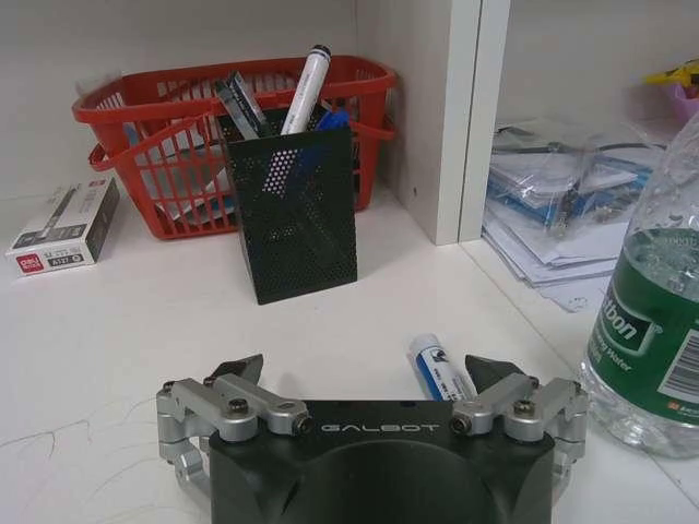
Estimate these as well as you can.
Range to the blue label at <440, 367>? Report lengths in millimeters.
210

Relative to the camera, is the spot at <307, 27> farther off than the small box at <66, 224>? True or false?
True

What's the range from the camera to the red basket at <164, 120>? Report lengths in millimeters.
302

